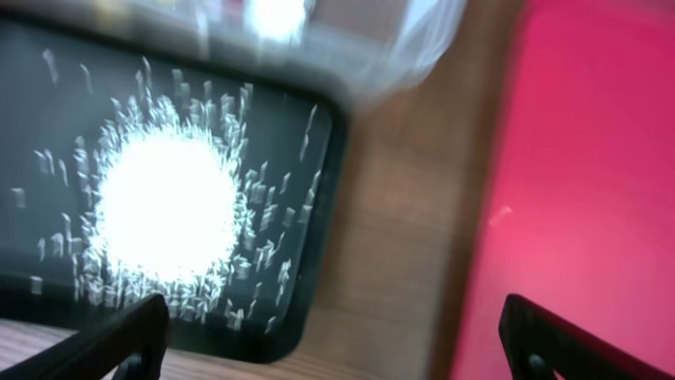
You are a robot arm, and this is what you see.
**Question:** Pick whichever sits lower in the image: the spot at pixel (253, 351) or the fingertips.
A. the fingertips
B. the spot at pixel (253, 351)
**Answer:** B. the spot at pixel (253, 351)

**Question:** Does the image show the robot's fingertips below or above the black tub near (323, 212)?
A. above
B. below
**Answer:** B. below

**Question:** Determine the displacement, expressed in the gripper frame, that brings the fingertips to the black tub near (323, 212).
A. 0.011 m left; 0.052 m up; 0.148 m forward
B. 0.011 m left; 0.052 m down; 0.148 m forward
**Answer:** B. 0.011 m left; 0.052 m down; 0.148 m forward

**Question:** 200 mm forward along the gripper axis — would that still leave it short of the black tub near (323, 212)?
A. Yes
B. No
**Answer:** B. No

